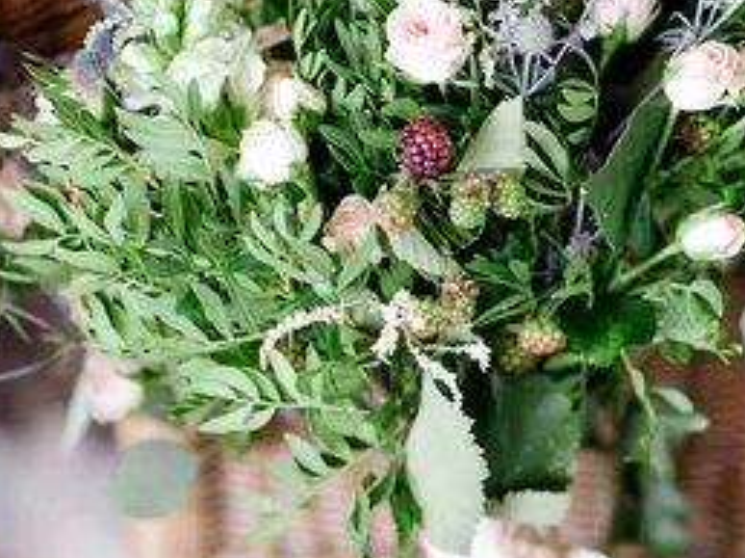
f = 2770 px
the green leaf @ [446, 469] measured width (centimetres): 2.9
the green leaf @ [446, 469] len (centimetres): 6.6
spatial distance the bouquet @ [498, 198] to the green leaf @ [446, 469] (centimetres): 10.3
